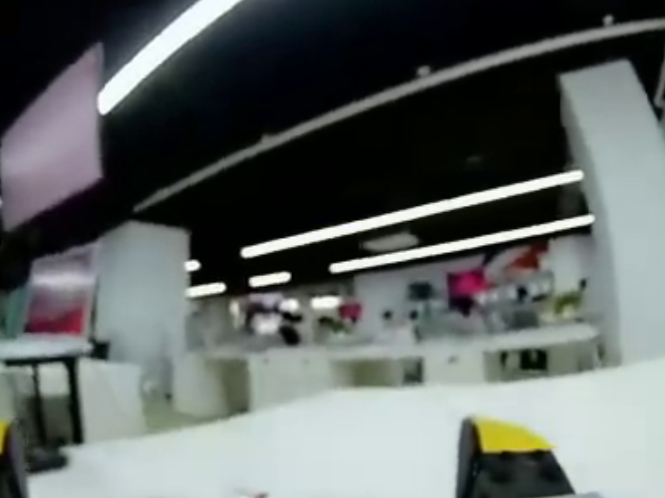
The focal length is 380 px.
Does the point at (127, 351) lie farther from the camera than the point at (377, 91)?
yes

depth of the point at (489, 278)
about 4.77 meters

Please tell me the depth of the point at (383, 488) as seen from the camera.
about 0.41 meters

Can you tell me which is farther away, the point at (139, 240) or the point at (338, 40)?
the point at (139, 240)

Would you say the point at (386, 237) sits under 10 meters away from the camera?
yes

